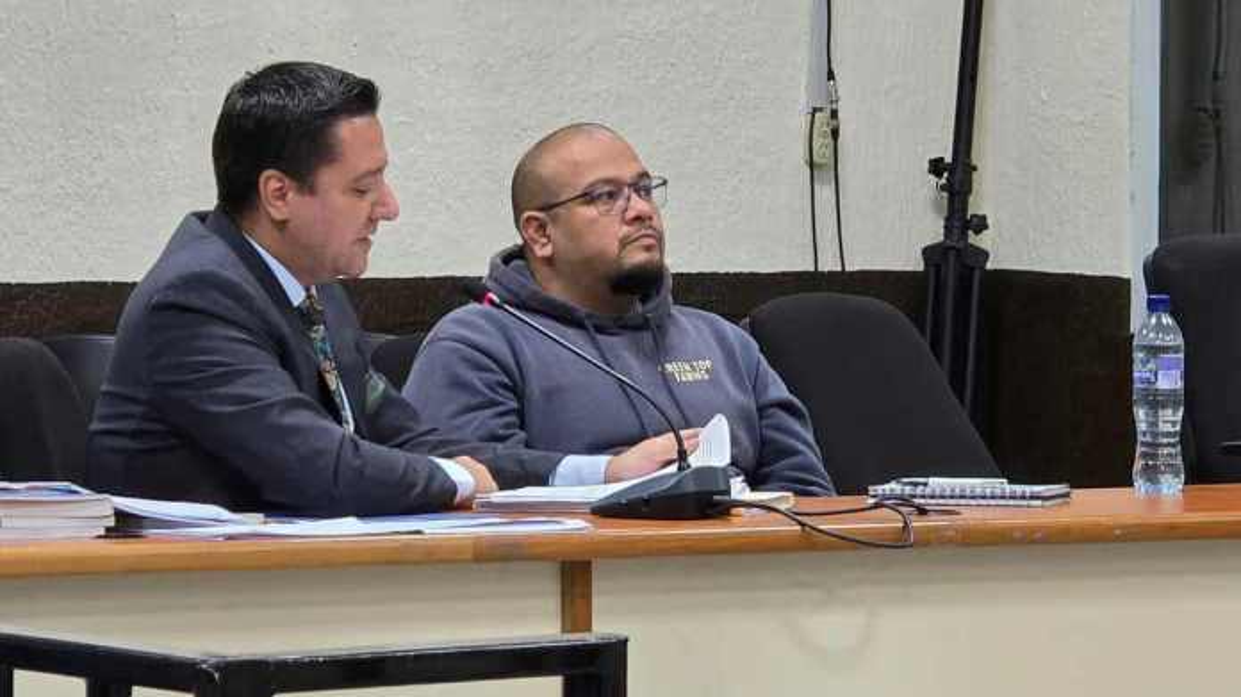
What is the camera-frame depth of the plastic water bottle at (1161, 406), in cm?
584.8
